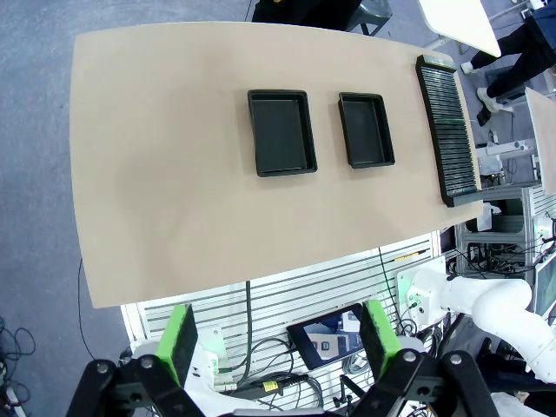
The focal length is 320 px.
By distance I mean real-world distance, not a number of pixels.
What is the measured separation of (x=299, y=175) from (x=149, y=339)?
1.793 ft

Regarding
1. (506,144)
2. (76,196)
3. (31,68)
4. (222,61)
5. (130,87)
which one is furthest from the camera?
(506,144)

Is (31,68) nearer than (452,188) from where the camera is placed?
No

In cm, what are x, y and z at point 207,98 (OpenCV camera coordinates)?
(-15.2, -24.2, 62.5)

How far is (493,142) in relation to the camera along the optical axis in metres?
2.333

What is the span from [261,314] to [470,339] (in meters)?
2.383

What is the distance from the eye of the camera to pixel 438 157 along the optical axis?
2.794ft

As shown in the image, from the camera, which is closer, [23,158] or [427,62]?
[427,62]

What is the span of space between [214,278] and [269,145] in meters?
0.308

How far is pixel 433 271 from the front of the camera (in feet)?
3.109

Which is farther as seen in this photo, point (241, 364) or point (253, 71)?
point (241, 364)

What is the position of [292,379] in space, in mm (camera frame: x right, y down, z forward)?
(40, 480, 813)

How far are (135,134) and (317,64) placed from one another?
467 mm

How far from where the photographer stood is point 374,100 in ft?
2.507

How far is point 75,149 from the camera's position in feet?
1.723

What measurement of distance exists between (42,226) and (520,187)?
2.603 m

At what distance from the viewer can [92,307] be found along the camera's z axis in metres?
1.252

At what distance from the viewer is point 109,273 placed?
1.802ft

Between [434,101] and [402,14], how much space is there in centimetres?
185.5

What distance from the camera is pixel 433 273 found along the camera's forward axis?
94.1 centimetres

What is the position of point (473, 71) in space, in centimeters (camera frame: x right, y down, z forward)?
(180.4, -130.5, 229.8)

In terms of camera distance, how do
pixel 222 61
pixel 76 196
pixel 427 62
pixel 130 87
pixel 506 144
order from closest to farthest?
pixel 76 196 → pixel 130 87 → pixel 222 61 → pixel 427 62 → pixel 506 144

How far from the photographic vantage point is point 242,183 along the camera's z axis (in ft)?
2.140
